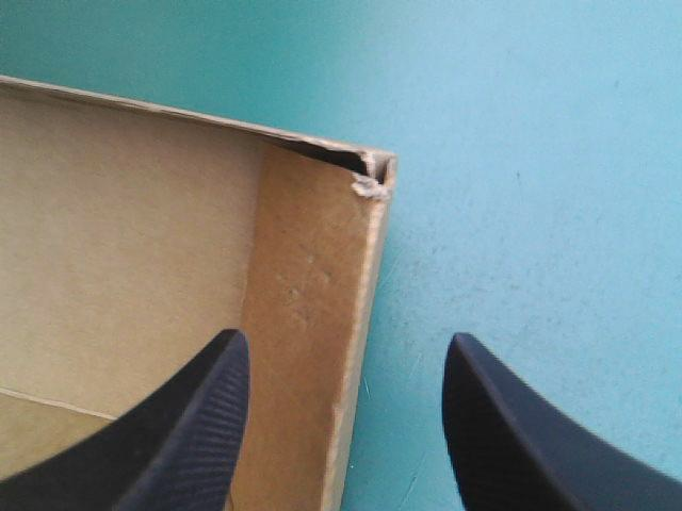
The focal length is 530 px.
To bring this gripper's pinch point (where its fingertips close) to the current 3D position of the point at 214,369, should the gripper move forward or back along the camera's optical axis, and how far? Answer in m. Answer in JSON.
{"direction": "back", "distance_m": 0.025}

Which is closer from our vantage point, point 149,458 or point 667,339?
point 149,458

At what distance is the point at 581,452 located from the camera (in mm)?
74

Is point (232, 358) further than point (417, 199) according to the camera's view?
No

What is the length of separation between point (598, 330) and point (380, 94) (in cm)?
19.2

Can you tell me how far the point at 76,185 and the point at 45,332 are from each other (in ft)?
0.291

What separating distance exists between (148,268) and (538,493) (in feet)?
0.921

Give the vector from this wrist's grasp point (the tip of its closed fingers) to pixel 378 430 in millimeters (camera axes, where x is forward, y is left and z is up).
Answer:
(176, -21, -81)

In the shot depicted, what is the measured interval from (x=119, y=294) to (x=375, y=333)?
0.501 feet

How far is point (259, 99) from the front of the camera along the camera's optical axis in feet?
1.119

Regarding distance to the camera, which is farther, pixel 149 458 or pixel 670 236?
pixel 670 236

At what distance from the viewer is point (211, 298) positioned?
1.011ft

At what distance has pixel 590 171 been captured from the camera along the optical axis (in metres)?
0.322

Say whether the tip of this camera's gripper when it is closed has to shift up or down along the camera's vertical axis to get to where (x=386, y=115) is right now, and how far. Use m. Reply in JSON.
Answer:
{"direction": "up", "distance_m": 0.106}

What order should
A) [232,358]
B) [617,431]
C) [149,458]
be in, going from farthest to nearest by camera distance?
[617,431] → [232,358] → [149,458]

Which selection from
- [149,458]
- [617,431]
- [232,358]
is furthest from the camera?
[617,431]

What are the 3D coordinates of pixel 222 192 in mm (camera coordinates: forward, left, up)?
(312, 70, 23)

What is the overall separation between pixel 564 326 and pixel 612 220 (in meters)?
0.070

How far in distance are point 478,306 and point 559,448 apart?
0.241 metres

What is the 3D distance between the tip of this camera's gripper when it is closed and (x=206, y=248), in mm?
206

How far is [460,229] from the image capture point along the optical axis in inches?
12.61

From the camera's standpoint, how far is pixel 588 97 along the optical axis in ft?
1.086

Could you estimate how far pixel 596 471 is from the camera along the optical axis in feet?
0.226

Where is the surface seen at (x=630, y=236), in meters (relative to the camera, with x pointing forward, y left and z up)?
(0.311, -0.170, -0.004)

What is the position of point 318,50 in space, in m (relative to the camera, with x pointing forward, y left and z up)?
(0.346, 0.014, 0.118)

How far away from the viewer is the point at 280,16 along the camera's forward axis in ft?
1.148

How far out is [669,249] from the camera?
0.307 m
